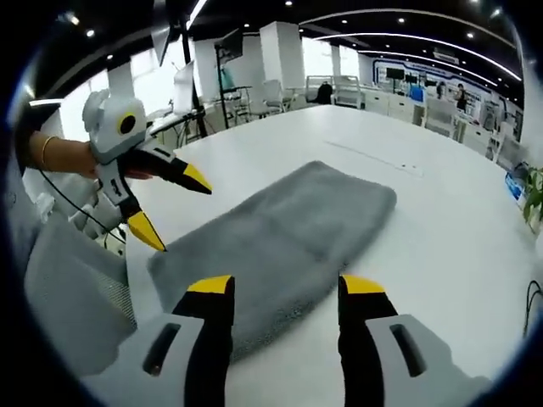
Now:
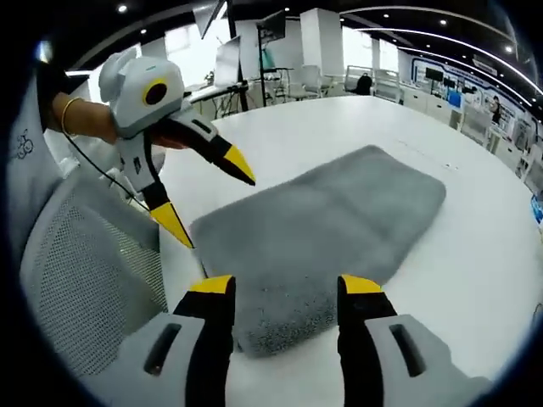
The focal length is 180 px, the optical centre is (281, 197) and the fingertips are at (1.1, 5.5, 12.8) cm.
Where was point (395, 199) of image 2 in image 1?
[336, 215]
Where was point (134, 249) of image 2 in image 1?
[107, 283]
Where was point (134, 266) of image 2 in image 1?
[109, 296]
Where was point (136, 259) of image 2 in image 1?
[109, 290]
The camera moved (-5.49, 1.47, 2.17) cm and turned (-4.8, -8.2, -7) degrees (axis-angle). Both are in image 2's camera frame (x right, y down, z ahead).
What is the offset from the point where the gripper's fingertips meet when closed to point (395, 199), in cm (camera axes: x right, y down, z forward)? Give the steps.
In image 1: (336, 215)
Lens distortion: too large to triangulate
Depth by eye: about 23.5 cm
Right of the camera: about 17.5 cm
Down from the camera: about 0.4 cm
From the fingertips = (right, down, depth) - fingertips = (17.5, 0.4, 23.5) - (1.1, 5.5, 12.8) = (16.4, -5.1, 10.7) cm
Would closing now pinch that exact spot? no
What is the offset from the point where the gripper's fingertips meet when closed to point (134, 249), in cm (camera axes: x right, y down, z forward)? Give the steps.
In image 1: (107, 283)
Lens distortion: too large to triangulate
Depth by eye: about 18.5 cm
Right of the camera: about -21.2 cm
Down from the camera: about 7.6 cm
From the fingertips = (right, down, depth) - fingertips = (-21.2, 7.6, 18.5) - (1.1, 5.5, 12.8) = (-22.3, 2.1, 5.7) cm
Would closing now pinch that exact spot? no
